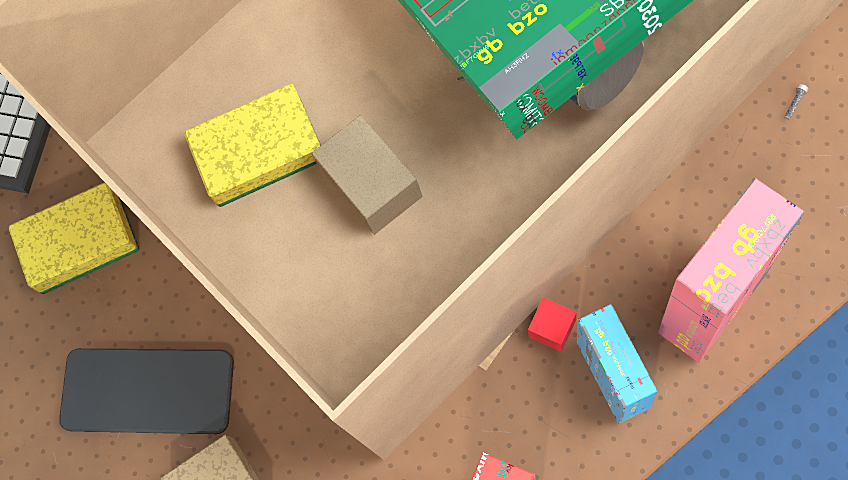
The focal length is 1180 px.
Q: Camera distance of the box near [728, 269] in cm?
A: Around 79.3 centimetres
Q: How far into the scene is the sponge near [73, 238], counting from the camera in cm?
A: Around 101.0 centimetres
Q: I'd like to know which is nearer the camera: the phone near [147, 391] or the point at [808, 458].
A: The phone near [147, 391]
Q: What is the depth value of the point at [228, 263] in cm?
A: Around 101.4 centimetres
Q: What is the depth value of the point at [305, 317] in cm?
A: Around 99.2 centimetres
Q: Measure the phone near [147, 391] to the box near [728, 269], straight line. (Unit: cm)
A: Around 48.6 centimetres
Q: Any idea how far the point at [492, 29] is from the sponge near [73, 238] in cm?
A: Around 40.2 centimetres
